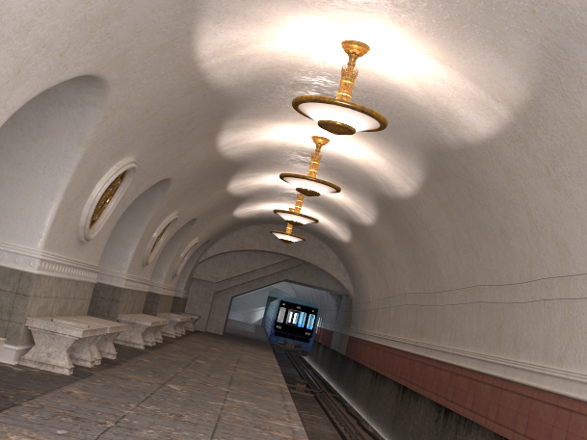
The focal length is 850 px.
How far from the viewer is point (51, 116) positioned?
28.9 feet

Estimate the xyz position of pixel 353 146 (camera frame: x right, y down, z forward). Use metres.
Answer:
(0.95, -1.16, 13.56)

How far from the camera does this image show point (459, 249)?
12949mm

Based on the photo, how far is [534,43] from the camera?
6888 mm

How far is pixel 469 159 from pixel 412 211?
4.43 metres

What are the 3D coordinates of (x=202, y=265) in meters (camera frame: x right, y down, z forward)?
(-3.00, 1.51, 28.63)

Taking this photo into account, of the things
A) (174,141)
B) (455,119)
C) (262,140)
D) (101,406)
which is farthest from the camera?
(262,140)

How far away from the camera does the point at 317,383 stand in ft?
95.1

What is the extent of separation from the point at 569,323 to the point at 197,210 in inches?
448

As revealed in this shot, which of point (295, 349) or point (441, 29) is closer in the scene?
point (441, 29)

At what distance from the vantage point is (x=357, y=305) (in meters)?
27.3

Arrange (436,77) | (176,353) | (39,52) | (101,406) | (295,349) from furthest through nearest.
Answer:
(295,349)
(176,353)
(436,77)
(101,406)
(39,52)

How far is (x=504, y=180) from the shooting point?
31.8 ft

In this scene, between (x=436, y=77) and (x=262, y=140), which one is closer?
(x=436, y=77)

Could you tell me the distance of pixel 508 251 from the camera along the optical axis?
34.7ft

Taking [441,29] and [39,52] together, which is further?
[441,29]

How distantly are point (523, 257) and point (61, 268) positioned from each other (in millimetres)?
5471

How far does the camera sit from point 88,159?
30.7 feet

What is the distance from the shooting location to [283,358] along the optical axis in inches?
1836

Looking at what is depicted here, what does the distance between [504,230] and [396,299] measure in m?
9.26

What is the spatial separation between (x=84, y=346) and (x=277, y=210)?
26.8 feet

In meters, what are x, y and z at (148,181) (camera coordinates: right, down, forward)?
(-2.12, -0.56, 12.77)

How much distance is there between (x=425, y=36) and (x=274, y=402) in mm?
5286
